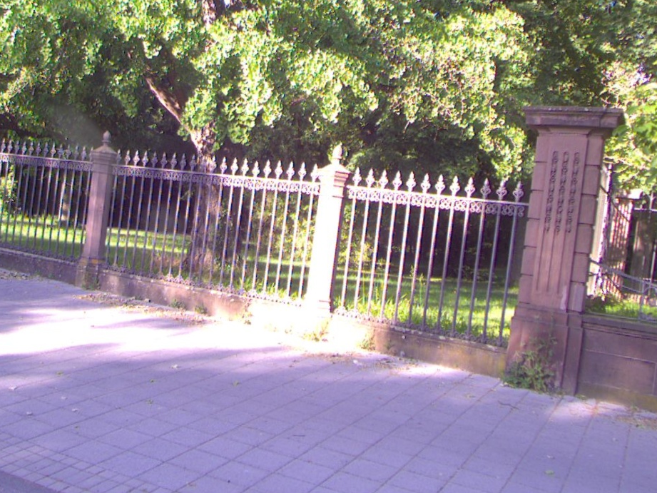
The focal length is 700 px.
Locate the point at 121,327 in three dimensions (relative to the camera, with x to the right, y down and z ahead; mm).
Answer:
(-2336, 879, 7706)

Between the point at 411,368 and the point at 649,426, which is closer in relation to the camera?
the point at 649,426

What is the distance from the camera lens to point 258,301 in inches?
347

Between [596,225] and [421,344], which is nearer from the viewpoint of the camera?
[596,225]

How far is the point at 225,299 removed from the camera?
355 inches

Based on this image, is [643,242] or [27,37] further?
[643,242]

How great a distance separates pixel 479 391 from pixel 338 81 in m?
4.00

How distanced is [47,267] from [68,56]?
4.46m

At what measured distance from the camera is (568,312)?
7.27 meters

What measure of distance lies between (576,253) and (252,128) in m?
4.51

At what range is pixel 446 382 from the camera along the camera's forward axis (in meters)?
7.08

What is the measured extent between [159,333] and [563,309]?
420cm

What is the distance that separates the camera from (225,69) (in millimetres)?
9730

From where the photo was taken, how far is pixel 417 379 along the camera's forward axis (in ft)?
23.4

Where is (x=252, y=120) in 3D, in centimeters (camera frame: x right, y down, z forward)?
(-106, -167, 956)

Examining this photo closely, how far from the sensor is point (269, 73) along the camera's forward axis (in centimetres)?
877

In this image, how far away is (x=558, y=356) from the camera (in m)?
7.22

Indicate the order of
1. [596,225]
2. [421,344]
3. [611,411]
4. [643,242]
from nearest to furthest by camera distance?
[611,411] < [596,225] < [421,344] < [643,242]

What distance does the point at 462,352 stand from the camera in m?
7.74

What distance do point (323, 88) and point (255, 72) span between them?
2.95ft

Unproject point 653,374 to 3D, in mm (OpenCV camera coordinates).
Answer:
(3000, 1157, 7031)

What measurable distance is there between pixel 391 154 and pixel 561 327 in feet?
54.1

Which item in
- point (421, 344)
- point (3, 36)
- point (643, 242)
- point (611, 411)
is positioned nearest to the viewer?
point (611, 411)
